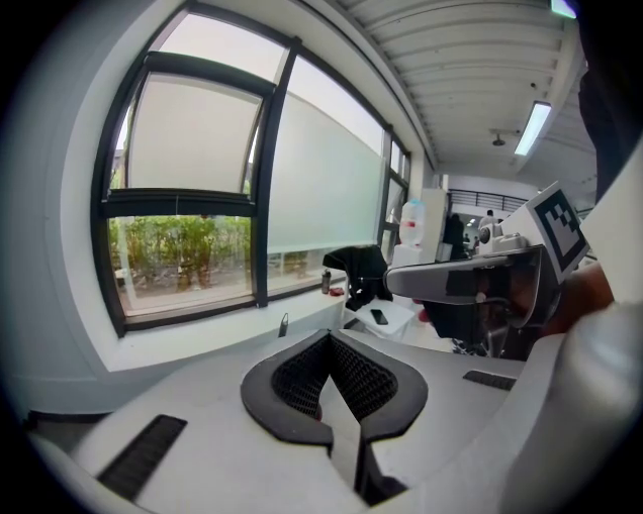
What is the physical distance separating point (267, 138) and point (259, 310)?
3.552 feet

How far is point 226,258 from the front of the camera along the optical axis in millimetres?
884

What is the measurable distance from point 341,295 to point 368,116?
2.090m

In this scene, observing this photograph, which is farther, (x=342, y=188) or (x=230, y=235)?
(x=342, y=188)

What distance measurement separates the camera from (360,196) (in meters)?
1.611

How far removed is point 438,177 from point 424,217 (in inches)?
104.23

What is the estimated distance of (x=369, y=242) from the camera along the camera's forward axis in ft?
6.465

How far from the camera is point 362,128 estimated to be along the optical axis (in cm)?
139.8

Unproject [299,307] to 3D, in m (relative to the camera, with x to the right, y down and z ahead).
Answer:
(-0.155, 0.360, 1.051)

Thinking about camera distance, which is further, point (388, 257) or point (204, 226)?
point (388, 257)

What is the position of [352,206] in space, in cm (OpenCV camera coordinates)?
(32.7, -54.0, 156.2)

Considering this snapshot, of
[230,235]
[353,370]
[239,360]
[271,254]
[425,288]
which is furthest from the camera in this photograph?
[271,254]

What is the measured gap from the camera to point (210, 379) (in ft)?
1.849

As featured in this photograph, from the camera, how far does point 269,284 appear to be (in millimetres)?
1122

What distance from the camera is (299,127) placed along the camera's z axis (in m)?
0.934

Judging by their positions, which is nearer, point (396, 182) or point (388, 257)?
point (396, 182)

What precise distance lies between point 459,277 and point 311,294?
1.227 m

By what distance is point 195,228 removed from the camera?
2.369 feet

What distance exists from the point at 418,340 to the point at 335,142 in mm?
1999

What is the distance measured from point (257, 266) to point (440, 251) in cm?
291.6

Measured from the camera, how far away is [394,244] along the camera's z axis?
2.494 m

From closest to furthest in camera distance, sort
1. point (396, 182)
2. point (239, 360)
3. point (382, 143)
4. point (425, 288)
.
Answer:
point (425, 288) → point (239, 360) → point (382, 143) → point (396, 182)

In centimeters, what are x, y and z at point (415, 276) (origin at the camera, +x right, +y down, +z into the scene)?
(7.6, 1.6, 11.3)
